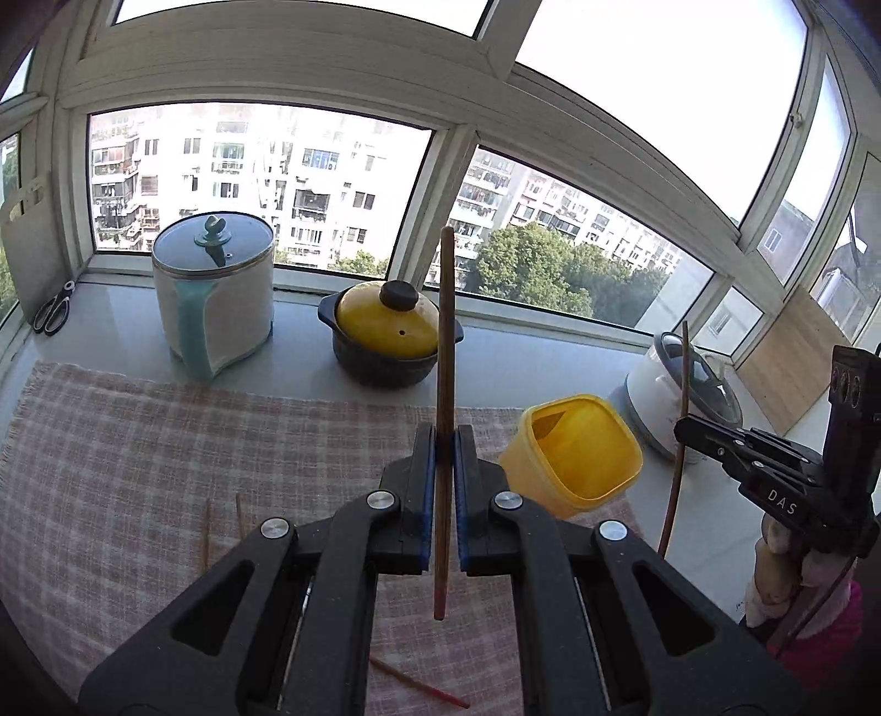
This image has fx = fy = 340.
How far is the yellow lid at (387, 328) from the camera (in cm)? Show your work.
Real size: about 9.6 cm
Edge pixels: (387, 281), (387, 356)
Apparent size = 356 - 281 = 75 px
Depth = focal length * real size / apparent size = 340 * 9.6 / 75 = 43.5 cm
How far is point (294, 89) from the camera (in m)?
0.31
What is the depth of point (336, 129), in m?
0.41
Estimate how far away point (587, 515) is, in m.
0.40
